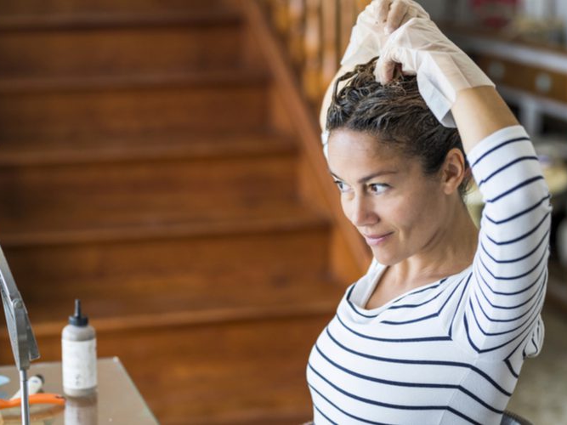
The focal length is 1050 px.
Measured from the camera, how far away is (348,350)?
56.3 inches

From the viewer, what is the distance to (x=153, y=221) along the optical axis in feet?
10.5

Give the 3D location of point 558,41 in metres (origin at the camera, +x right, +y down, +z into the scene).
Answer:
(1.30, -0.81, 4.96)

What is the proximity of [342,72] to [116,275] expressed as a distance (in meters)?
1.65

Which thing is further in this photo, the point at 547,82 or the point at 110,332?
the point at 547,82

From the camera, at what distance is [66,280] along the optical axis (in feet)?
10.3

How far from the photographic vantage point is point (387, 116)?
138cm

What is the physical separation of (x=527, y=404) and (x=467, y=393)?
2334 millimetres

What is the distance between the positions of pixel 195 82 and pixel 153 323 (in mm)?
966

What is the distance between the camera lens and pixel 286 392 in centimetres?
294

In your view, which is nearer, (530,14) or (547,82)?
(547,82)

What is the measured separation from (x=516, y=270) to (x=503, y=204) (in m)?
0.08

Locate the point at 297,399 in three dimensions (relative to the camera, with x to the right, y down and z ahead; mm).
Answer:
(40, 517, 2906)

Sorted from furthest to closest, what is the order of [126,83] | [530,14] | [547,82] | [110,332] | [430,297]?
[530,14]
[547,82]
[126,83]
[110,332]
[430,297]

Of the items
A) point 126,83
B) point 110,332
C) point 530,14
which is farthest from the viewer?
point 530,14

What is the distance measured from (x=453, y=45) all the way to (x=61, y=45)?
2.59m

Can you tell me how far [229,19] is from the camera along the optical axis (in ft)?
12.1

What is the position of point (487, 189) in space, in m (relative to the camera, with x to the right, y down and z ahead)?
(0.23, -0.03, 1.18)

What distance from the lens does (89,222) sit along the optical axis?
3.19m

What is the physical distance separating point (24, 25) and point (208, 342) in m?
1.33

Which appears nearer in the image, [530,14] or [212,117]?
[212,117]

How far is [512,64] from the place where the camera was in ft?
16.4

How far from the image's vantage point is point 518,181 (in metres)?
1.16
